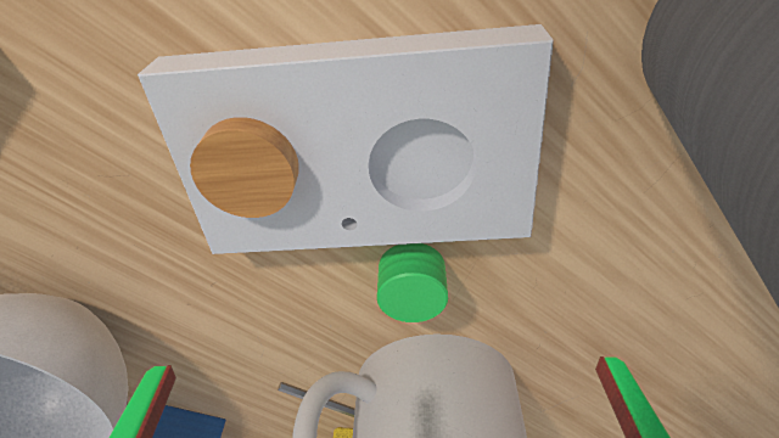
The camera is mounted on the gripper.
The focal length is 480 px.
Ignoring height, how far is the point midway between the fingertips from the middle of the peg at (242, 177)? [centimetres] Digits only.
5.0
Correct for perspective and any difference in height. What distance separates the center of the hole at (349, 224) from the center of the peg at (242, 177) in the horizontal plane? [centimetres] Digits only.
4.3
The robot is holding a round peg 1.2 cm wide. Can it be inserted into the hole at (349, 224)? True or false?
false
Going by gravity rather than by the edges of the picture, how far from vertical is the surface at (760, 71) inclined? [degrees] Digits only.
7
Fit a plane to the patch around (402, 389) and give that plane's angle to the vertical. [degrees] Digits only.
0
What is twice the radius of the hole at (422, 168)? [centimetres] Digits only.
3.7
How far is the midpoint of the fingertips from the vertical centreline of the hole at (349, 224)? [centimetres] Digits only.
3.3
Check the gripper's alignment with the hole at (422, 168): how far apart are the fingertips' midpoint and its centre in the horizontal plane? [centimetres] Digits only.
1.0
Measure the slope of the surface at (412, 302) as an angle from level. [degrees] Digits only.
0
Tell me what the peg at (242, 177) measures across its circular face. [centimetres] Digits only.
3.4
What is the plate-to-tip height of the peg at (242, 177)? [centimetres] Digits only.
0.9
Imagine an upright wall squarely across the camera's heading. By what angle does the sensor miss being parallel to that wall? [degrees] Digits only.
52
